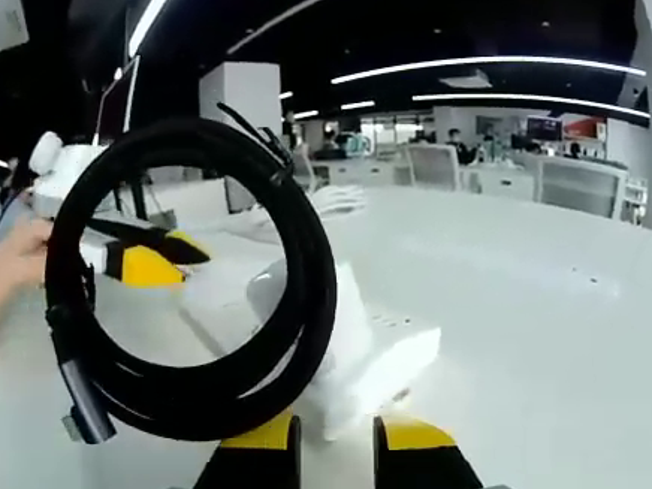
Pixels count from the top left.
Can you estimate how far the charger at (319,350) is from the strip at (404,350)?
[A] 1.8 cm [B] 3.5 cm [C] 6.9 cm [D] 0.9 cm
C
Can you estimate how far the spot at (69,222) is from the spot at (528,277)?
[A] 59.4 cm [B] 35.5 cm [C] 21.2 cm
B
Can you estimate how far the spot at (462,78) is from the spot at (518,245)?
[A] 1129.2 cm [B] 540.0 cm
B
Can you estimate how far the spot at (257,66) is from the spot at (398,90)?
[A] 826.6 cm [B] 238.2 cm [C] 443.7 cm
B
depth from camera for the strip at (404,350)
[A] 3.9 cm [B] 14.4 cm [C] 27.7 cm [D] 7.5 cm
B
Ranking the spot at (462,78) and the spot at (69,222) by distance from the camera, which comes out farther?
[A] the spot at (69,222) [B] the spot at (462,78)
B
